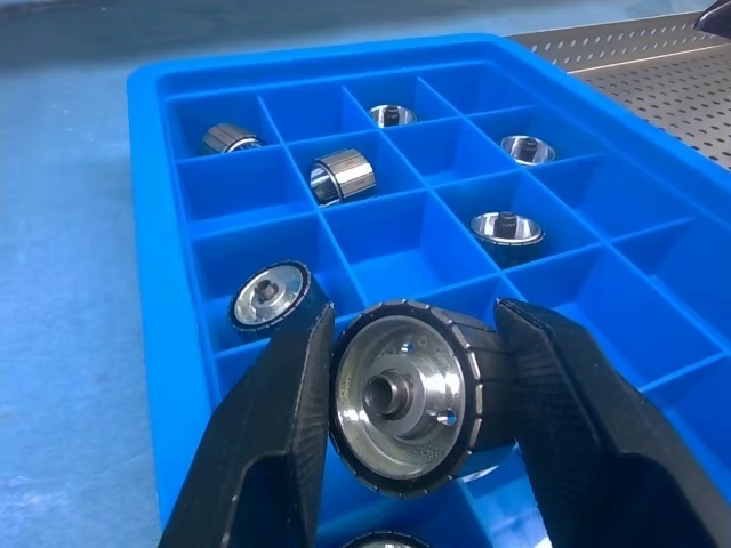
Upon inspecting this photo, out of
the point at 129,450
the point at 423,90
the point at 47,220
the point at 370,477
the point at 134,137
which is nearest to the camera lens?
the point at 370,477

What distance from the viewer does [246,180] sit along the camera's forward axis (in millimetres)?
222

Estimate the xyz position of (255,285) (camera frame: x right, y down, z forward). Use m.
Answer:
(-0.043, 0.003, 0.173)

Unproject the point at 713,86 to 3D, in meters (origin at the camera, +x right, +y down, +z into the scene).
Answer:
(0.323, -0.181, 0.413)

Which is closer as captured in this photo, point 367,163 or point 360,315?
point 360,315

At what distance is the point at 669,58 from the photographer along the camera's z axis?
0.458 metres

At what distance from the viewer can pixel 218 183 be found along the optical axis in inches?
8.61

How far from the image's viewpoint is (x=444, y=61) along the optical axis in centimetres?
28.1

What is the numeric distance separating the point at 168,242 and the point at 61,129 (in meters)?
0.234

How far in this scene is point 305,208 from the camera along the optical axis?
20.2cm

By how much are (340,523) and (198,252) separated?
0.371ft

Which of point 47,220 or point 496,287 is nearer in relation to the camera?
point 496,287

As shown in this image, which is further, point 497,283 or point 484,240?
point 484,240

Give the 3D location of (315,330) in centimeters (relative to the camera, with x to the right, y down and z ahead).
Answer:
(-0.9, 0.9, 8.0)

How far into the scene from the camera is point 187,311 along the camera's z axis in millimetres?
127

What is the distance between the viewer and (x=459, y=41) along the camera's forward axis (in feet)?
0.912

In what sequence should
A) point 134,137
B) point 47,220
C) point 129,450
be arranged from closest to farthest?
1. point 129,450
2. point 134,137
3. point 47,220

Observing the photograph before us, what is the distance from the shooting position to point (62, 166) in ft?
0.899

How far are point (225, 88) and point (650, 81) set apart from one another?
0.392 metres

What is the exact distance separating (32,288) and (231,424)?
19.9 centimetres

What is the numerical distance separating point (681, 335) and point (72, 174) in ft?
1.056

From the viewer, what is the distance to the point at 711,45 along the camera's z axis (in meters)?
0.483

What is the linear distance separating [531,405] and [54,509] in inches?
5.99
